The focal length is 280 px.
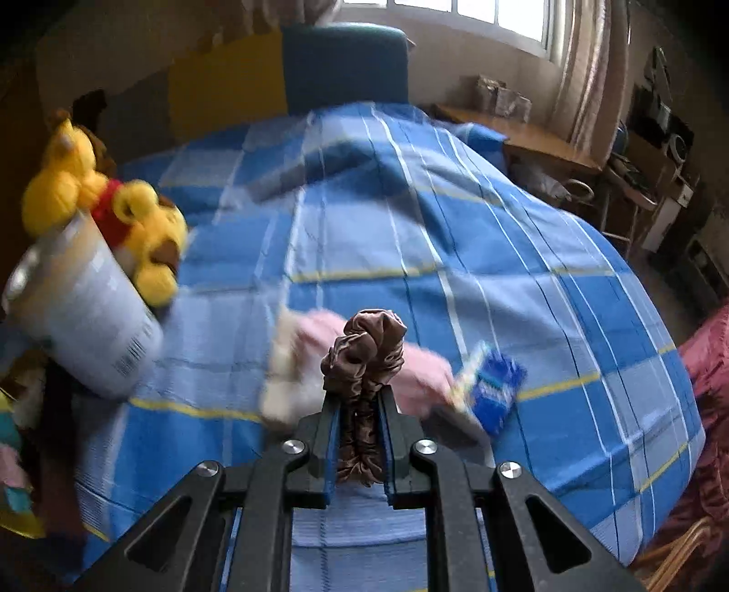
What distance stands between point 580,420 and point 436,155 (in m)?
0.468

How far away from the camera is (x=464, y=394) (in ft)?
0.652

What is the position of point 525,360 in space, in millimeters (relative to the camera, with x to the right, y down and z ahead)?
(166, 42, 241)

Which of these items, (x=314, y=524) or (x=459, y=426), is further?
(x=459, y=426)

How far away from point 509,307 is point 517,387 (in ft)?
0.342

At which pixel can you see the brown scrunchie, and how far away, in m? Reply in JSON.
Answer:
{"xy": [365, 355], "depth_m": 0.100}

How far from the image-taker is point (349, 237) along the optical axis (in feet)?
1.128

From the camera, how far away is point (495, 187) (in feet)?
1.397

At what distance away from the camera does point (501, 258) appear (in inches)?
12.88

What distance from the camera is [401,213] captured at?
0.372 metres

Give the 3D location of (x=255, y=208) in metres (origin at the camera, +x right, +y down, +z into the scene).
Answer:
(-0.181, -0.195, 0.445)

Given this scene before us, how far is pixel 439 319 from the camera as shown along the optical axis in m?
0.272

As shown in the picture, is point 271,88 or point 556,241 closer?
point 556,241

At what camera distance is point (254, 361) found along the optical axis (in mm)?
244

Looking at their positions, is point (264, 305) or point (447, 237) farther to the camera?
point (447, 237)

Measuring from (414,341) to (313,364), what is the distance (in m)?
0.106

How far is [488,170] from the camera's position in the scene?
0.512 m

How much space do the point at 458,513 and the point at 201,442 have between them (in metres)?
0.222
